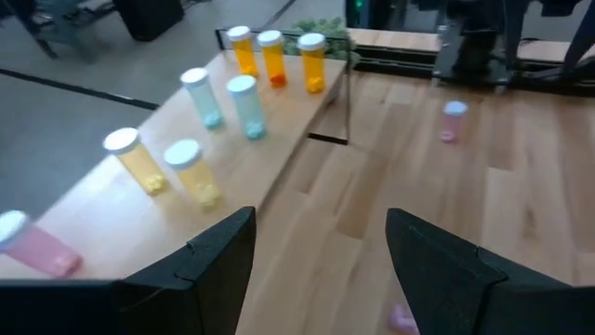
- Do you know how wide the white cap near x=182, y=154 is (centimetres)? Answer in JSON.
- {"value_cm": 2.5}
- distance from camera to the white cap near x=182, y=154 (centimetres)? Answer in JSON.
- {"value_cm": 22.1}
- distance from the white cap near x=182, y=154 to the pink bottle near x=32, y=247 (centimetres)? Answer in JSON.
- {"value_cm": 11.9}
